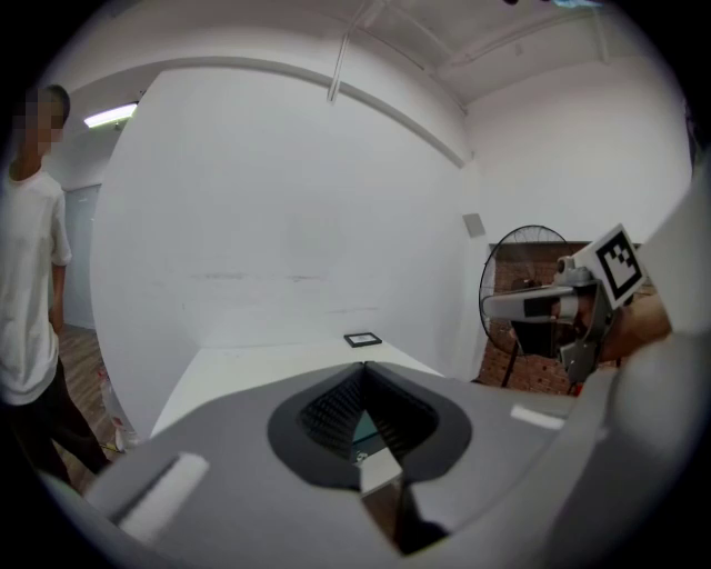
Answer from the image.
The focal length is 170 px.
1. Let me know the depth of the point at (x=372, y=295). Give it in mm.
826
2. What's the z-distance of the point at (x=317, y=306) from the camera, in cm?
69.2
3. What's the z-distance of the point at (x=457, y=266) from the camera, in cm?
120.3
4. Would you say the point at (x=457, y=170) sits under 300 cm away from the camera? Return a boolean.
True
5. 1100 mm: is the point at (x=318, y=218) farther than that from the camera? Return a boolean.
False
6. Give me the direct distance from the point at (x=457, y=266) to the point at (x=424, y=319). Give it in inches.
20.7
